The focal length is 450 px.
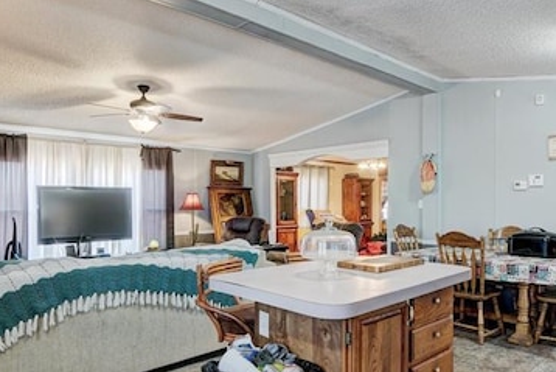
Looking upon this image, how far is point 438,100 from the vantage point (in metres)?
5.16

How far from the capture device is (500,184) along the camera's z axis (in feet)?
15.2

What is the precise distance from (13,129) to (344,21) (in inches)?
201

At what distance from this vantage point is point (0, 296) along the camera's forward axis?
259 centimetres

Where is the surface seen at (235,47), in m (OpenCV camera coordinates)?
(-0.36, -1.24, 4.20)

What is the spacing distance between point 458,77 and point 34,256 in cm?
600

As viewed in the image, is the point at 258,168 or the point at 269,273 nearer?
the point at 269,273

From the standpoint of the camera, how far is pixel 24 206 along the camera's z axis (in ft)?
21.4

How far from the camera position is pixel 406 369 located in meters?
1.92

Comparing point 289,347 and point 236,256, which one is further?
point 236,256

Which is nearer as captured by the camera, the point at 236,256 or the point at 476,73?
the point at 236,256

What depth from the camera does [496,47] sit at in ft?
11.9

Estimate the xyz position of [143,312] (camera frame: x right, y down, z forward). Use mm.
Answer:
(-874, 846, 3102)

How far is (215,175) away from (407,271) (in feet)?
21.4

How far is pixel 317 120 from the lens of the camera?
7082 millimetres

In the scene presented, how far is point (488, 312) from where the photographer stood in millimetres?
4208

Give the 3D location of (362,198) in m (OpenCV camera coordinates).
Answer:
(2.23, 0.33, 11.44)

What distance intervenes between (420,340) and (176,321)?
1872 millimetres

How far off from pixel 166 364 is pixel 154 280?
65 centimetres

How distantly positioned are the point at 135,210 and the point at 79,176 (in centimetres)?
96

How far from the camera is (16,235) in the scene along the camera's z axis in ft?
21.0

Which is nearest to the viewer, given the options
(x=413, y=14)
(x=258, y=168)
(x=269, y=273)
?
(x=269, y=273)

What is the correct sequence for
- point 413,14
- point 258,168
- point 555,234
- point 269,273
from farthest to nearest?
point 258,168 → point 555,234 → point 413,14 → point 269,273
